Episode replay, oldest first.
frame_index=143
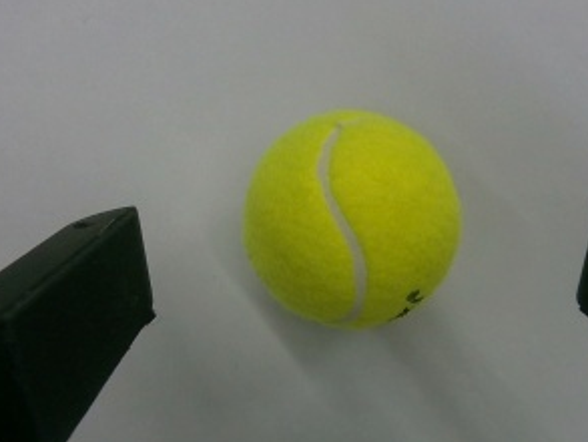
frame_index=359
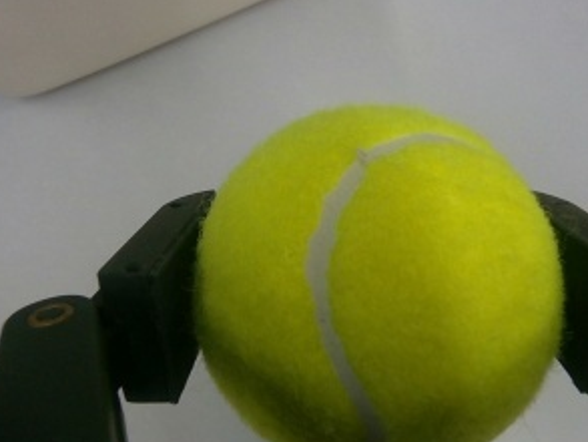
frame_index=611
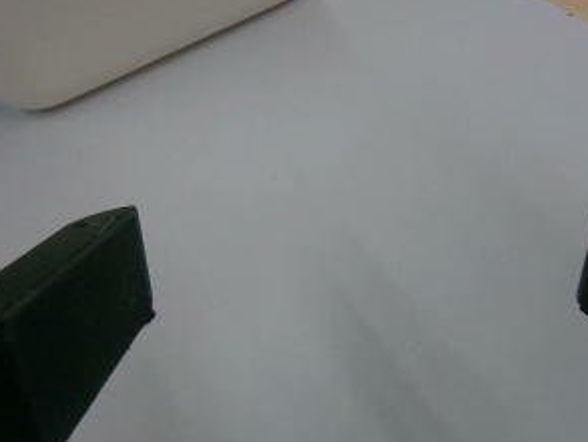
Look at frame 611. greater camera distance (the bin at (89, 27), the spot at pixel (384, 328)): The bin at (89, 27)
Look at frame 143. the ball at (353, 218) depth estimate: 108 mm
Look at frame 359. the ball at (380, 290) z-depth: 63 mm
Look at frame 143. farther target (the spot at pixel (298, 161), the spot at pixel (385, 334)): The spot at pixel (385, 334)
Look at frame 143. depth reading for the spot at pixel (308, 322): 164 mm
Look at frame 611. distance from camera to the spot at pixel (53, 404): 65 mm
